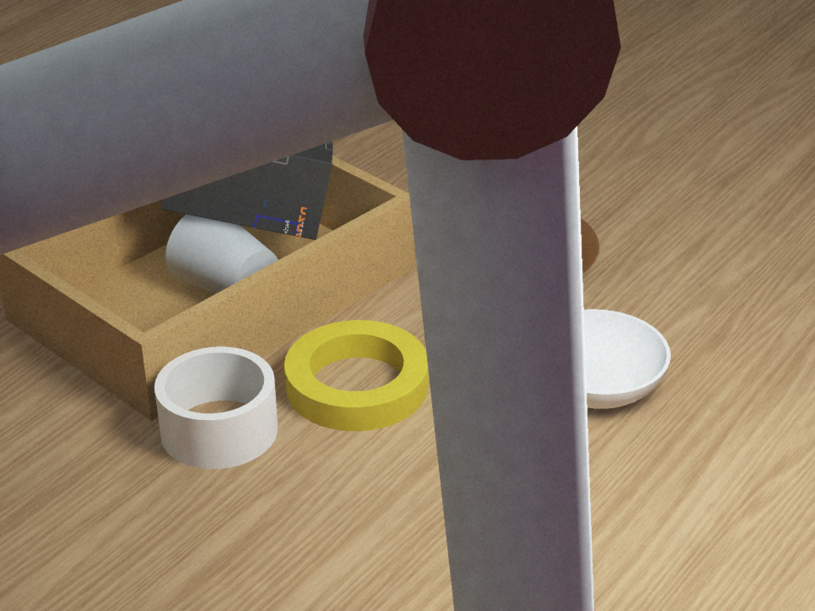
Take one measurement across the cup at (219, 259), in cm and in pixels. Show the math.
Real size ≈ 6.0 cm
Opposite edges: (208, 290), (232, 224)
Size in the image = √((232 - 208)² + (290 - 224)²) = 70 px
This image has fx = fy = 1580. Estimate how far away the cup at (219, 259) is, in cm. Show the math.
Depth = focal length · real size / size in the image = 1580 · 6.0 / 70 = 135.4 cm
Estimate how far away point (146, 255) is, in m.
1.44
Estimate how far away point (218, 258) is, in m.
1.33
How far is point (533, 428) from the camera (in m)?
0.64
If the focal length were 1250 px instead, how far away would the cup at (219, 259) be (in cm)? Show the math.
Depth = focal length · real size / size in the image = 1250 · 6.0 / 70 = 107.1 cm
